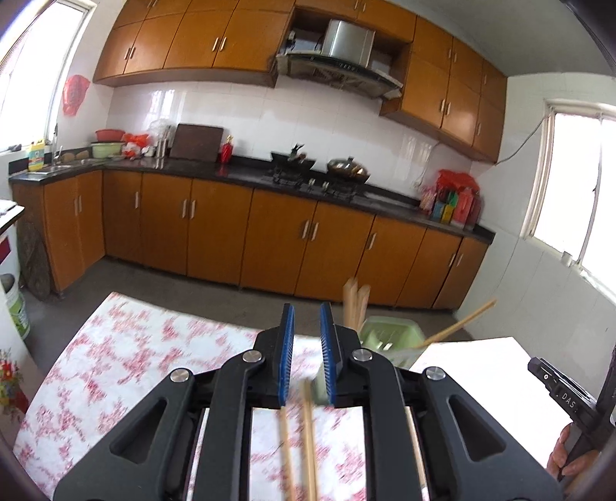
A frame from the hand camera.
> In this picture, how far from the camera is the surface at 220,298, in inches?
57
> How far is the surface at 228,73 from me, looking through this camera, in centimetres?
125
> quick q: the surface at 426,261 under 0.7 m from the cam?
no
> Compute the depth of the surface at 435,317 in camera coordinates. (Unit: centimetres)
182
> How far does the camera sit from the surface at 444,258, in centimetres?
161
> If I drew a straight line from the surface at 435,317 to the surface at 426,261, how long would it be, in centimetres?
61
